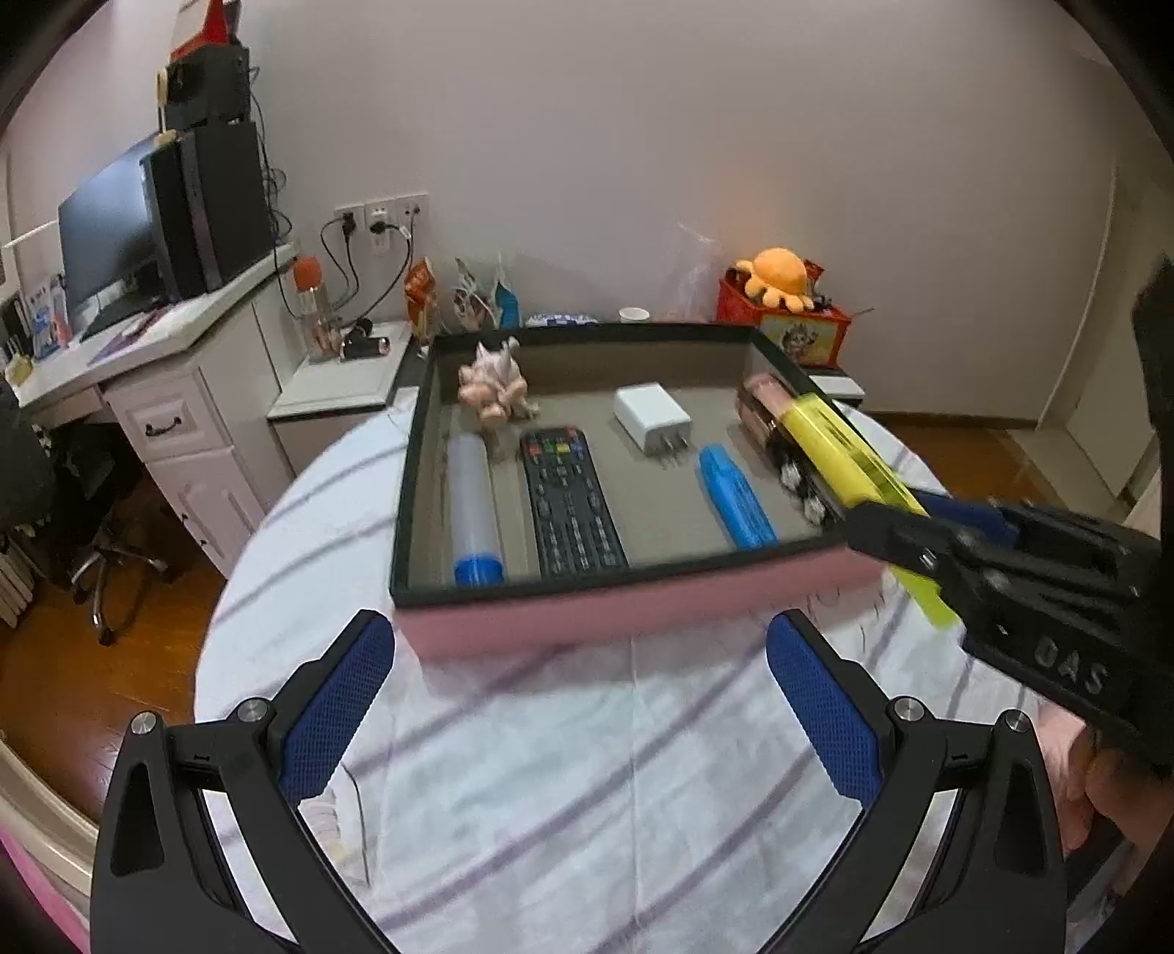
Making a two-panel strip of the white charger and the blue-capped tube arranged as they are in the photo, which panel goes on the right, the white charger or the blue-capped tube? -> the white charger
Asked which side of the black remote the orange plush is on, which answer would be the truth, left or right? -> right
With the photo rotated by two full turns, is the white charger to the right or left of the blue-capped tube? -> right
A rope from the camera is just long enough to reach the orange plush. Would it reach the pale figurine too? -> yes
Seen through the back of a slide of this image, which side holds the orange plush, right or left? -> left
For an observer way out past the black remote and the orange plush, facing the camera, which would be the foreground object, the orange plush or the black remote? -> the orange plush
